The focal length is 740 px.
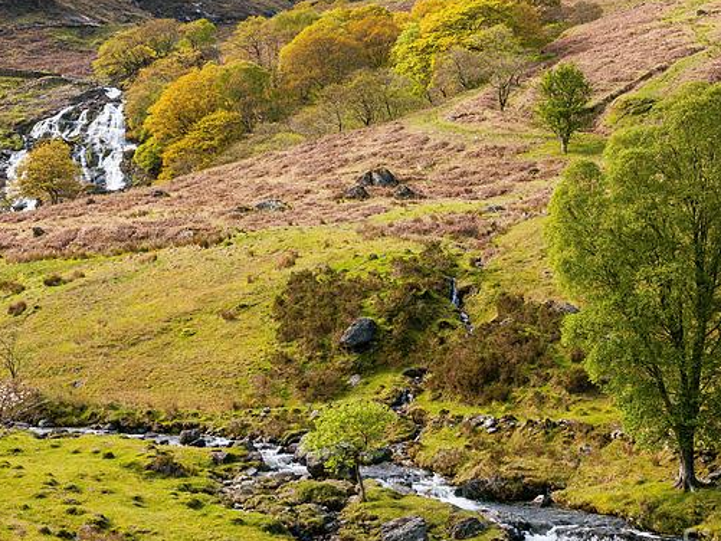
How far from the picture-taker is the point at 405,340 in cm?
5041

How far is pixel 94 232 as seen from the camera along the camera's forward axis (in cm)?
7667

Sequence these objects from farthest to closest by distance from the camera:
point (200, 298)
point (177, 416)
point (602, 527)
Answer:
point (200, 298), point (177, 416), point (602, 527)

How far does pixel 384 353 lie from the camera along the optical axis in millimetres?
50168

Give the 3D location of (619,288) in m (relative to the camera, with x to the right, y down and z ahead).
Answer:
(11.04, 0.75, 32.84)

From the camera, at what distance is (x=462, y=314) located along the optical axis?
51903 mm

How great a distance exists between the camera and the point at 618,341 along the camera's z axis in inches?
1274

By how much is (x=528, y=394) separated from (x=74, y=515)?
2465 centimetres

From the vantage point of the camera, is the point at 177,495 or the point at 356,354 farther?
the point at 356,354

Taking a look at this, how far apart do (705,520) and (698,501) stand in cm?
113

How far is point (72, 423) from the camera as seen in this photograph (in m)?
48.1

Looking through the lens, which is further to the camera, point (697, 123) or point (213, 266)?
point (213, 266)

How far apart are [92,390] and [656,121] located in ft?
131

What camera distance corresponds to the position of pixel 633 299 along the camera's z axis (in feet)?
106

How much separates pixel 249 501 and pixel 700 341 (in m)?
20.9

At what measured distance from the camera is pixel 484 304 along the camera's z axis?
51.9 metres

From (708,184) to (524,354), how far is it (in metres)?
16.1

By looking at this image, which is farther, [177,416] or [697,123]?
[177,416]

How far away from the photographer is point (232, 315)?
2204 inches

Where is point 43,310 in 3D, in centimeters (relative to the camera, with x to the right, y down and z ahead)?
(-2685, 338, 6043)

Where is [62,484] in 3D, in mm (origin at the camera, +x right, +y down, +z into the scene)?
(-14569, 10438, 35197)

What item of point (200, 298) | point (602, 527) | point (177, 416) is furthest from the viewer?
point (200, 298)

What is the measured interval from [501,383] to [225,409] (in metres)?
17.4
